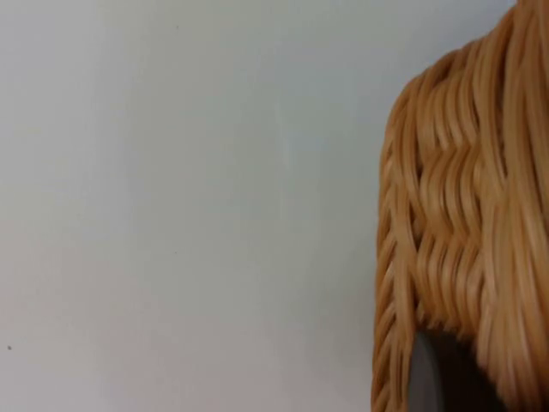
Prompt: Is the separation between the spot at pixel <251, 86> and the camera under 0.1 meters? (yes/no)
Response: no

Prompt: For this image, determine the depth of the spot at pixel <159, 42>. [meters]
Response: 0.169 meters

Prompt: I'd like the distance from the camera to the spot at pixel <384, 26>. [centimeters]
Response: 19.4 centimeters

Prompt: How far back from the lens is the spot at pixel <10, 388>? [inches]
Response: 6.3 inches

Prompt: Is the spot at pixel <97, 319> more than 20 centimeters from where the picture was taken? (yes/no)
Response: no

